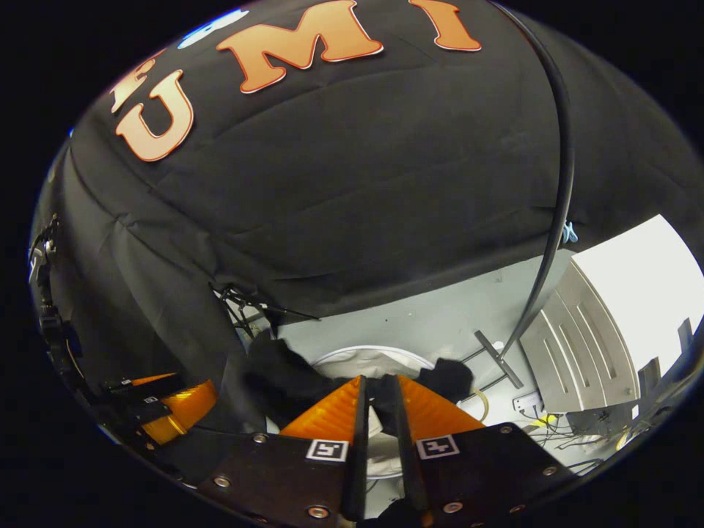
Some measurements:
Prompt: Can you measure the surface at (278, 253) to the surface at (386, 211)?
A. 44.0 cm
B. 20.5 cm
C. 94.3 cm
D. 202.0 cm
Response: A.

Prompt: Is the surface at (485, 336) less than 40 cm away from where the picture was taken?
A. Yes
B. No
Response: B.

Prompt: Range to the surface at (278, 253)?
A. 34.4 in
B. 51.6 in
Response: A.

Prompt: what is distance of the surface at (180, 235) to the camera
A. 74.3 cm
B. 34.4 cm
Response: A.

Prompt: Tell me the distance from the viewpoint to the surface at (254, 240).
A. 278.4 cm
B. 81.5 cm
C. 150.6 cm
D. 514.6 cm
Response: B.

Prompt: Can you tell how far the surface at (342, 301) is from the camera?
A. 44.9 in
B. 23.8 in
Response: A.

